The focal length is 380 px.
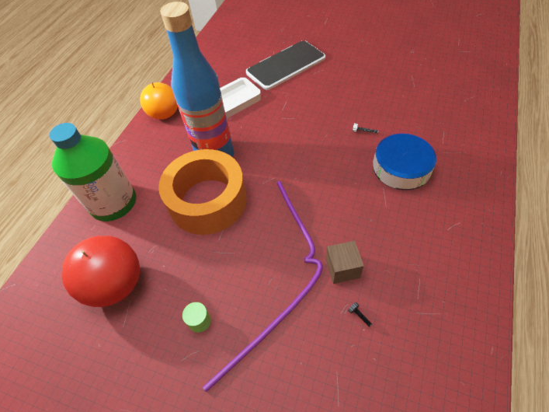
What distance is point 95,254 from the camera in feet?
1.419

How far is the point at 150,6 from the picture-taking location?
2.300 metres

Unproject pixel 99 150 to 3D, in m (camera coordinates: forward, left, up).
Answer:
(0.482, 0.216, 0.069)

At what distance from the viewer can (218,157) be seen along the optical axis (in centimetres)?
54.2

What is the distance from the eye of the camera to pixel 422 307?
45.3 centimetres

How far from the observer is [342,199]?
1.795ft

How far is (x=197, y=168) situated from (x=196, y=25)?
1.823m

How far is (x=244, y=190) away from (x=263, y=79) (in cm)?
26.1

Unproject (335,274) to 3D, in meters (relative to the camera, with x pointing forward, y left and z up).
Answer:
(0.452, -0.073, -0.080)

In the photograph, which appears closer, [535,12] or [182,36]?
[182,36]

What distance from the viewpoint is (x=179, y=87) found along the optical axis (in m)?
0.477

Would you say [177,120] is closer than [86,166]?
No

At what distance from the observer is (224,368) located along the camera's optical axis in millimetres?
422

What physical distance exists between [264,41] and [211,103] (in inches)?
13.49

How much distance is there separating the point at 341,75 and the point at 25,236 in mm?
1321

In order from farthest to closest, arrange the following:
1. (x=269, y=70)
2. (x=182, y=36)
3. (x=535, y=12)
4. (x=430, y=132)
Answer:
(x=535, y=12), (x=269, y=70), (x=430, y=132), (x=182, y=36)

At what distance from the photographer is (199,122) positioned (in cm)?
51.5
